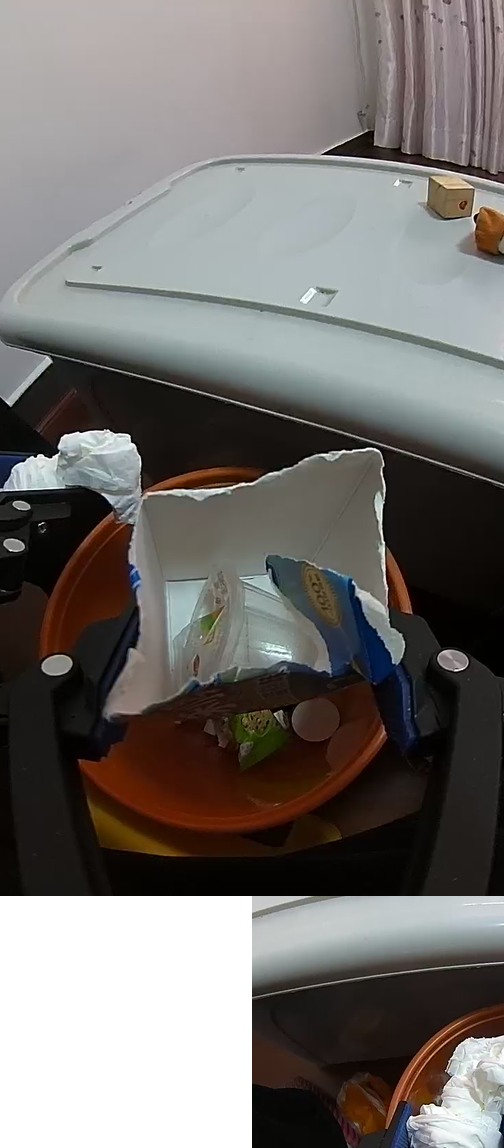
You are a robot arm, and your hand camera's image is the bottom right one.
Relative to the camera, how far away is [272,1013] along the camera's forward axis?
0.290 metres

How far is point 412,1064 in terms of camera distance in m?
0.224

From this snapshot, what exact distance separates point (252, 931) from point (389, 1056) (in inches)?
12.64

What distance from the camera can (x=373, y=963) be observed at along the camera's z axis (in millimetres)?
179

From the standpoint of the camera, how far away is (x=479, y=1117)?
0.091 metres

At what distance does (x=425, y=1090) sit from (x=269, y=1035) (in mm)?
210

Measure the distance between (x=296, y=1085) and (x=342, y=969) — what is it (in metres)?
0.358

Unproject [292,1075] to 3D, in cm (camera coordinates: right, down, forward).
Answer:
(-16.9, 9.8, 54.7)

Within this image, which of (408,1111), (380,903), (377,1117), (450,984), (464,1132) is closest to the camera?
(464,1132)

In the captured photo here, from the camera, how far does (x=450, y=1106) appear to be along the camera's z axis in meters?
0.096

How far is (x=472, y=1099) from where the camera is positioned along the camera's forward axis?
0.095 metres

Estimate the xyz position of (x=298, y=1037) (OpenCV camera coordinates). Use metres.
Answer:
(-0.101, 0.018, 0.362)

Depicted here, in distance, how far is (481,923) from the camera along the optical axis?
6.66 inches

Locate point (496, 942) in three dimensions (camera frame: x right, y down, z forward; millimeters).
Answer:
(71, -50, 166)

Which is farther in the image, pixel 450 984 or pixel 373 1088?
pixel 373 1088

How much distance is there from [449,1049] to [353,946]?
0.393ft

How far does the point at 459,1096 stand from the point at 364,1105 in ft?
1.289

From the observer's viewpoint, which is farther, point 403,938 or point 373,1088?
point 373,1088

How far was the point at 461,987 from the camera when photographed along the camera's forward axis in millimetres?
252

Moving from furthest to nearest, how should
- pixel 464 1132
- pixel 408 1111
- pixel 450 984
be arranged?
1. pixel 450 984
2. pixel 408 1111
3. pixel 464 1132

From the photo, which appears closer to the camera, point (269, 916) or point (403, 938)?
point (403, 938)

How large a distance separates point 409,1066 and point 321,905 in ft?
0.460

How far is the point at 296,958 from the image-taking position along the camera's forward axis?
185 mm
